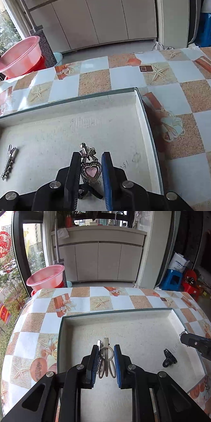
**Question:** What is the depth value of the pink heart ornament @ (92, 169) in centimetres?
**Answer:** 11.4

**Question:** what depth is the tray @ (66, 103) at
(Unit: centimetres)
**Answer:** 21.7

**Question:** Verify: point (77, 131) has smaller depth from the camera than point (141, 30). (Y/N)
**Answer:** Y

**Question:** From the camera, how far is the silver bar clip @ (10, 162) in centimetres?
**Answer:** 19.3

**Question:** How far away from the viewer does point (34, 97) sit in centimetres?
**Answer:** 29.0

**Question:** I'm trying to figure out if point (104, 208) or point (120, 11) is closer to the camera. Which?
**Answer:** point (104, 208)

